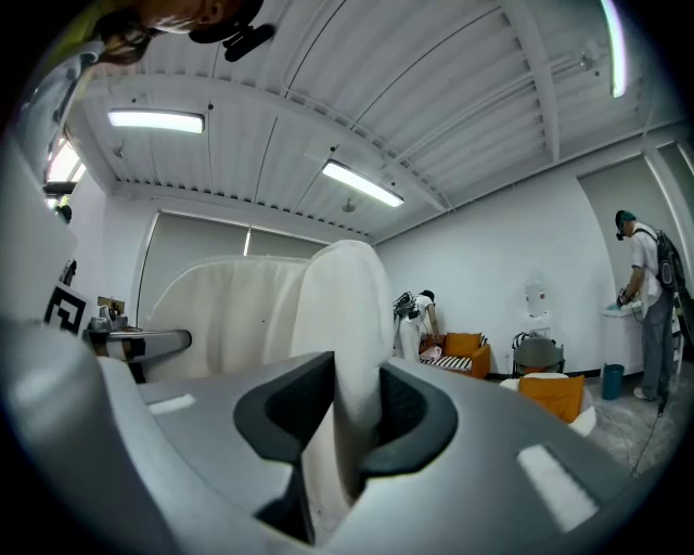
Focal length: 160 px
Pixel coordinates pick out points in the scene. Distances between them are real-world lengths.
[request] Give an estimate of the distance between point (282, 173) and point (449, 319).
[reply] 3.37 m
[request] what is distance between point (365, 158) and point (432, 186)
[reply] 1.16 m
[request] Taking point (365, 158) as the reference, how far behind it is point (449, 319) in depth?
[reply] 0.58 m
[request] Which sits further from the lens, point (463, 272) or point (356, 219)?
[reply] point (356, 219)
[request] Tell me how far into the scene point (458, 311) sits, measured from the camera.
[reply] 2.28 m
[request] How far is it from point (458, 311) over to point (356, 219)?
[reply] 2.55 m
